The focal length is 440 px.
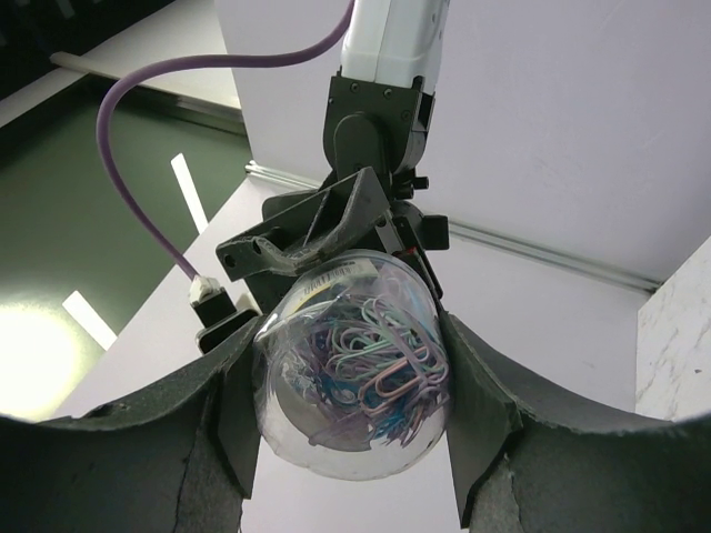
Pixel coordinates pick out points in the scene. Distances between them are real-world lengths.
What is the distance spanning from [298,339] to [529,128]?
74.2 cm

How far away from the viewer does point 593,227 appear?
0.84 meters

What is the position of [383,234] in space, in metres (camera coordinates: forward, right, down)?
(0.214, 0.011, -0.016)

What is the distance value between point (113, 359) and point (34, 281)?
493 mm

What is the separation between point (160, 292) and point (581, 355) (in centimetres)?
82.2

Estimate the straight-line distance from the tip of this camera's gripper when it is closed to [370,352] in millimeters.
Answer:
39

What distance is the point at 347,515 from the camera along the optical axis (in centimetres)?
63.9

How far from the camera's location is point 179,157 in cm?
141.6

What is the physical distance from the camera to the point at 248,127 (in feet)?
3.20

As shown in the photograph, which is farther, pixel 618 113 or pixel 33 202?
pixel 33 202

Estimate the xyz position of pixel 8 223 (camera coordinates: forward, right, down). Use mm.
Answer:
(1198, -984, -123)

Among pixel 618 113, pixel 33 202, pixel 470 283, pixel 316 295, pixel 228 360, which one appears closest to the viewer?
pixel 228 360

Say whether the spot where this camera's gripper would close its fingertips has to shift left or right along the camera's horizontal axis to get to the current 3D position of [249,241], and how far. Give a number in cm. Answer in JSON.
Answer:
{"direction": "left", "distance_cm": 5.5}

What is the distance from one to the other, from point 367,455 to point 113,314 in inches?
42.97

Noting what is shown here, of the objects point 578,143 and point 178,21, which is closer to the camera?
point 578,143

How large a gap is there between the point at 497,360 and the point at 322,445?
50 mm

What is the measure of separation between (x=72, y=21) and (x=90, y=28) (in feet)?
0.28

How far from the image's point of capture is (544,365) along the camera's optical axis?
2.589 ft

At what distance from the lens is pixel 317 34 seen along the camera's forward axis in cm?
73.4

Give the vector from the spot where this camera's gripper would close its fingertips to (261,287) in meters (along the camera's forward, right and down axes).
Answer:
(0.101, -0.056, -0.008)

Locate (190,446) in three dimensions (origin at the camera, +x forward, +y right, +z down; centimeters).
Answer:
(7.2, -2.8, 3.0)

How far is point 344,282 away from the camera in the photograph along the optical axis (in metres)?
0.13

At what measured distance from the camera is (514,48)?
653 mm

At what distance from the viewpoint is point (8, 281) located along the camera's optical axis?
3.546 ft

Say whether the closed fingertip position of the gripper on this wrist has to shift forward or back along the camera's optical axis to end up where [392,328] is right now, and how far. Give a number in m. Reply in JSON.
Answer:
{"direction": "back", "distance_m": 0.035}

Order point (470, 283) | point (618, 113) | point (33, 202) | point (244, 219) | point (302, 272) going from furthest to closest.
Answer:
point (33, 202) → point (244, 219) → point (470, 283) → point (618, 113) → point (302, 272)

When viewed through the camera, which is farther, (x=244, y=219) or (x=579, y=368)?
(x=244, y=219)
